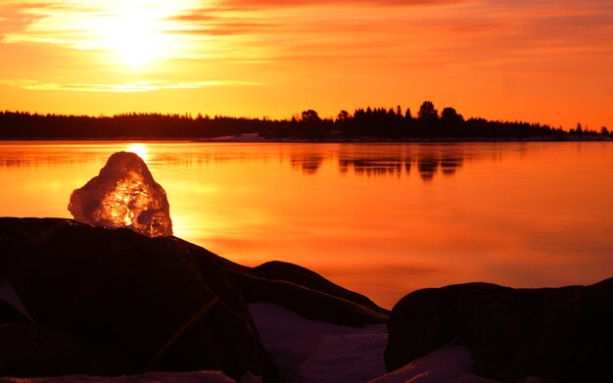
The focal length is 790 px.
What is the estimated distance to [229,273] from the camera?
9.32 meters

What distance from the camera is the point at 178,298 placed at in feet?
21.3

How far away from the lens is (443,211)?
83.4 feet

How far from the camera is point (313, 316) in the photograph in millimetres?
8844

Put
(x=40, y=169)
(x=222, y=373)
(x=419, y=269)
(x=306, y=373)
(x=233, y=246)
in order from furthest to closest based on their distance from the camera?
(x=40, y=169) → (x=233, y=246) → (x=419, y=269) → (x=306, y=373) → (x=222, y=373)

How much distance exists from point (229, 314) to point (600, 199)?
25167mm

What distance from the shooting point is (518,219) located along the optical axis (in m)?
23.3

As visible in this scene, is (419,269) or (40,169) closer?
(419,269)

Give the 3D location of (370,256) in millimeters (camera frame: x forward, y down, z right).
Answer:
(16438, 1352, 1342)

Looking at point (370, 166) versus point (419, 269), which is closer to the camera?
point (419, 269)

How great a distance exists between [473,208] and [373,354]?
63.3 ft

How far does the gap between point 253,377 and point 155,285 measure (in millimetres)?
1135

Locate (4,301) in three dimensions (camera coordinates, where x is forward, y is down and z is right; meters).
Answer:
(6.92, 0.97, -2.66)

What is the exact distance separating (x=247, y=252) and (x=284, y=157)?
57.3 metres

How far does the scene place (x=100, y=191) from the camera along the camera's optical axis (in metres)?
12.0

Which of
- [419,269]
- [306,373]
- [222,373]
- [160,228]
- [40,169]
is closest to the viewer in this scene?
[222,373]

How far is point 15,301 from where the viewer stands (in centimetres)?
764

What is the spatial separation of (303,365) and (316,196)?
2312cm

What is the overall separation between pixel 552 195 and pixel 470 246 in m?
14.4

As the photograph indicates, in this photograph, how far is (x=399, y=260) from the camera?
15.9m

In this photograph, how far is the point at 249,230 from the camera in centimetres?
2073

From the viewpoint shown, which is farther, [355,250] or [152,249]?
[355,250]

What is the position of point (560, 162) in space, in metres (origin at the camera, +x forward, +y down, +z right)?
(61.88, -2.31, 20.01)
